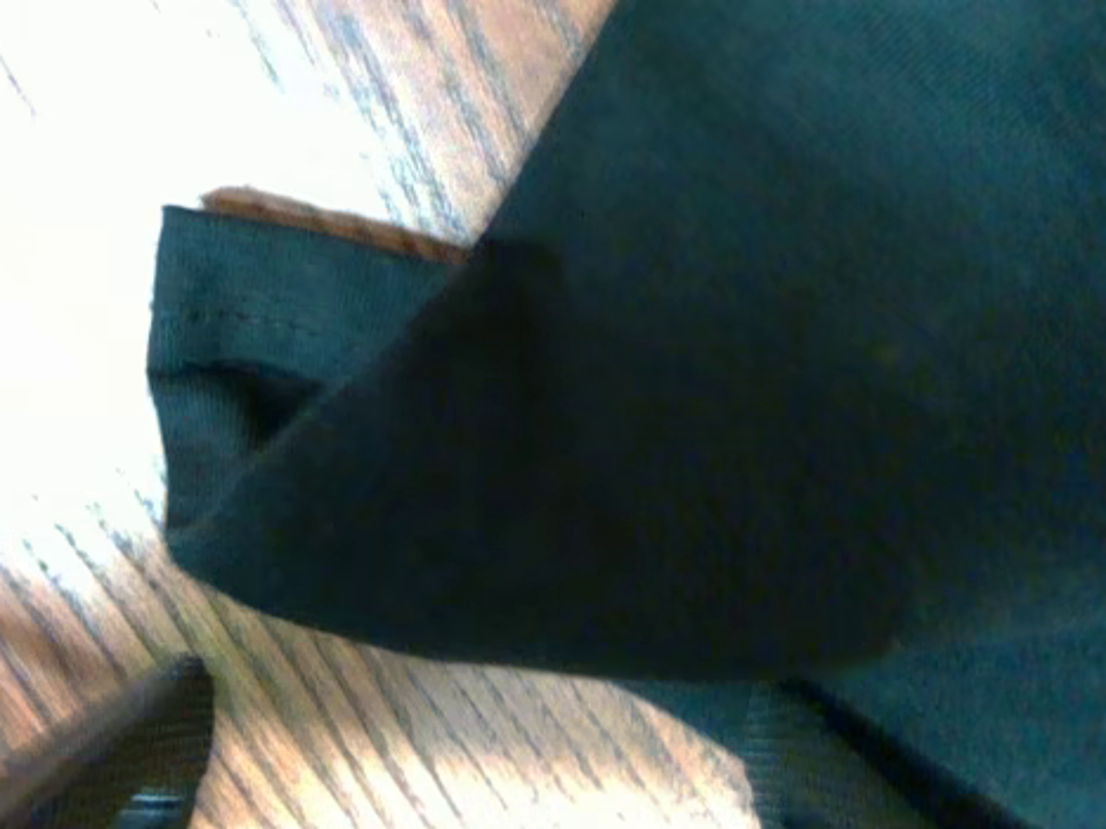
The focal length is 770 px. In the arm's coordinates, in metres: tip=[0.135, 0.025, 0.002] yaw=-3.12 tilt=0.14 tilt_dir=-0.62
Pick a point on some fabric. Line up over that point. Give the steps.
Fabric: at (792, 423)
Where the gripper would land: (483, 674)
Offset right in the image ≈ 0.034 m
Offset up in the image ≈ 0.035 m
Image right, in the arm's axes = (cos(yaw), sin(yaw)) = (cos(-3.12), sin(-3.12)) = (-1.000, -0.022)
Image up, in the arm's axes = (-sin(yaw), cos(yaw)) = (0.022, -1.000)
Move = offset right × image right + offset up × image up = 0.034 × (-1.000, -0.022) + 0.035 × (0.022, -1.000) = (-0.033, -0.036) m
Target = tip + move = (0.135, 0.025) + (-0.033, -0.036) = (0.102, -0.011) m
Distance to move = √((-0.033)² + (-0.036)²) = 0.049 m
Lined up to begin with (within 0.02 m)? 0.049 ≥ 0.02, so no
